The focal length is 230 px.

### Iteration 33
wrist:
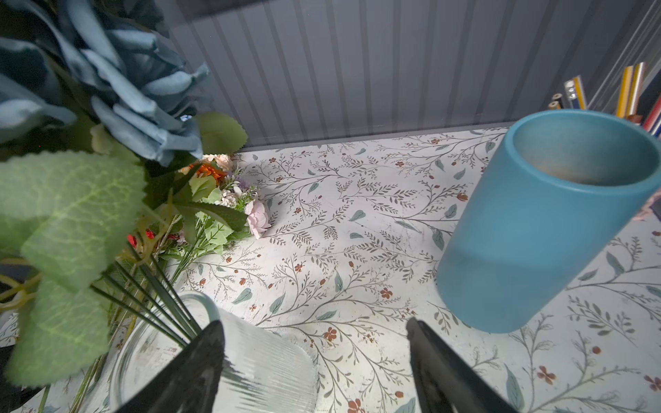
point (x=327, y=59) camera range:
45.3cm
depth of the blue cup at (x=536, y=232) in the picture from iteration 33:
14.8cm

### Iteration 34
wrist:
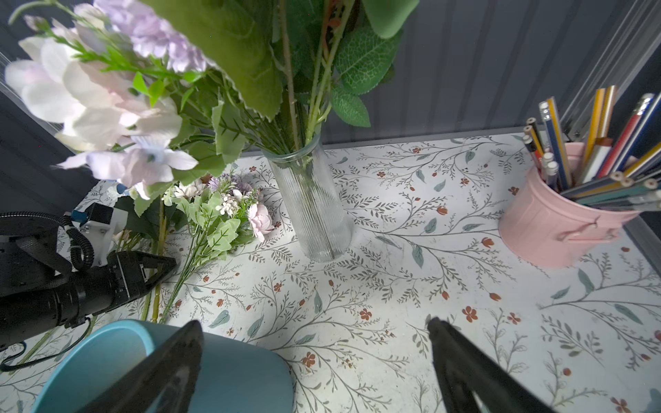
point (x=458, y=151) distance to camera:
45.1cm
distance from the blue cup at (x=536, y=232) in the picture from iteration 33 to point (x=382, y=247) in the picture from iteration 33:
22.3cm

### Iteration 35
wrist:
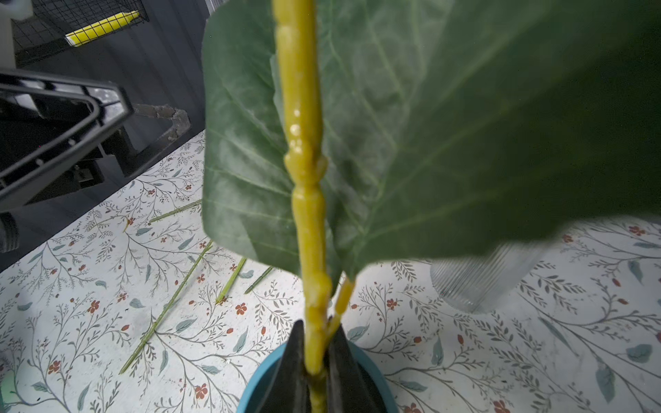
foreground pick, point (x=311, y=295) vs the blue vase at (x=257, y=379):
point (x=311, y=295)
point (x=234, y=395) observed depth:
28.0cm
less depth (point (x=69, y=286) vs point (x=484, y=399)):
point (x=484, y=399)
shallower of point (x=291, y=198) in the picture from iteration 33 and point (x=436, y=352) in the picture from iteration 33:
point (x=436, y=352) in the picture from iteration 33

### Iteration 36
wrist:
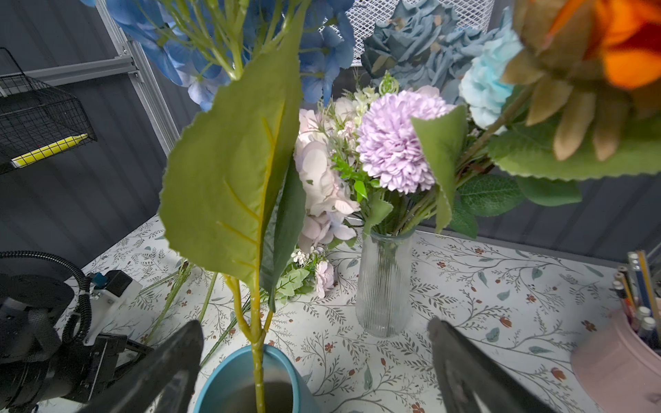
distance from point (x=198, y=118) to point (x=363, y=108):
15.3cm
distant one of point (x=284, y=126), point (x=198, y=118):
point (x=284, y=126)

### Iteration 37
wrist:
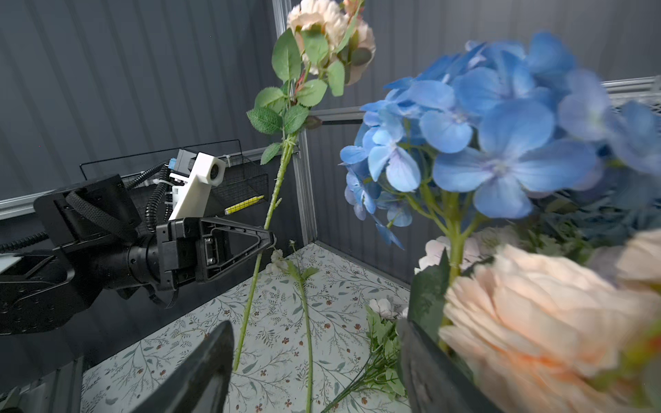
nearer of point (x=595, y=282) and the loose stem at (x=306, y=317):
point (x=595, y=282)

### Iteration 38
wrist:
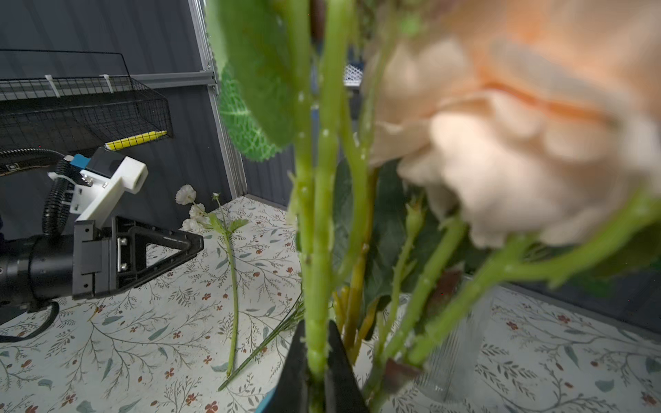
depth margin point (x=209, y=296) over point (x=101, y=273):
28.0cm
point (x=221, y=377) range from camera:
34.5cm
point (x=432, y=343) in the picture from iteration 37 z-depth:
7.9cm
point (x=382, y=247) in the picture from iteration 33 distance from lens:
36.2cm
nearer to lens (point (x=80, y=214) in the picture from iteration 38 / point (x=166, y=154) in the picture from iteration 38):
point (x=80, y=214) in the picture from iteration 38
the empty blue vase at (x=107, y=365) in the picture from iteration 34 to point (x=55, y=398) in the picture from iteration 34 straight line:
2.4cm
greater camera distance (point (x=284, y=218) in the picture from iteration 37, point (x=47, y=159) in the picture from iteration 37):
point (x=284, y=218) in the picture from iteration 37
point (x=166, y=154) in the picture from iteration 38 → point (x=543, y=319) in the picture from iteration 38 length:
92.2cm
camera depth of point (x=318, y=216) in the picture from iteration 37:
92.6cm
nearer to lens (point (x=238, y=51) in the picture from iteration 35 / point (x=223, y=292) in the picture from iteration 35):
point (x=238, y=51) in the picture from iteration 35
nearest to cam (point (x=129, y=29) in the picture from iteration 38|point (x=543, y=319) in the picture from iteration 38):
point (x=543, y=319) in the picture from iteration 38
